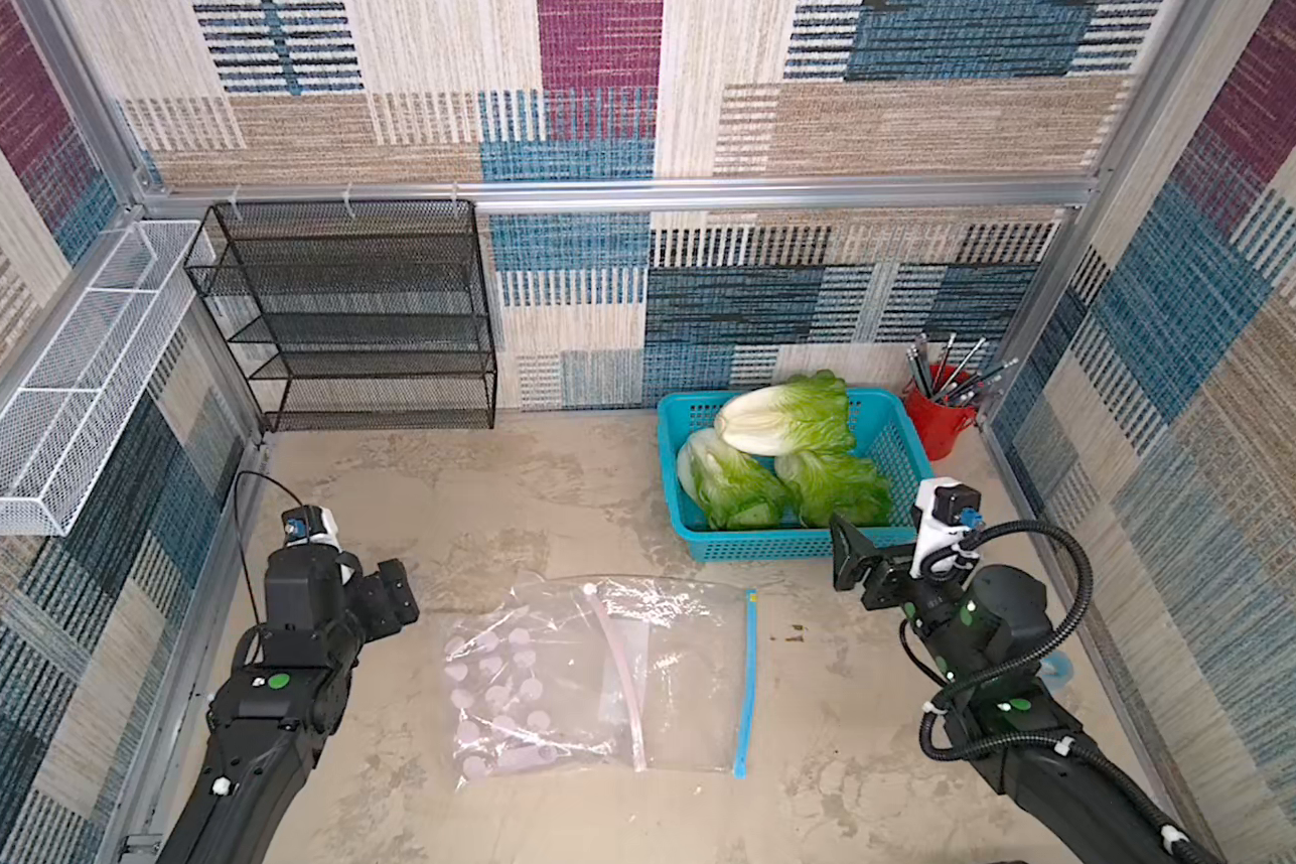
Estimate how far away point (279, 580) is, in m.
0.598
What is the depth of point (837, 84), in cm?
87.3
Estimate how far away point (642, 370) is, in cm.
121.1
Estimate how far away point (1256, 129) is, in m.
0.749
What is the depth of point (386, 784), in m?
0.869
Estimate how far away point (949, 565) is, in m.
0.695
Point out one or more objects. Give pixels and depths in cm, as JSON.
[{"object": "clear pink-zip lettuce bag", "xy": [553, 674], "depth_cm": 93.0}, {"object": "clear blue-zip bag", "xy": [683, 657], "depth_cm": 96.3}, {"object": "black wire shelf rack", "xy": [349, 312], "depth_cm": 111.3}, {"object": "red utensil cup", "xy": [936, 412], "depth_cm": 108.8}]
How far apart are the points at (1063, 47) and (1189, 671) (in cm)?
70.9
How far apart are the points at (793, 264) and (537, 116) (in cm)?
40.7
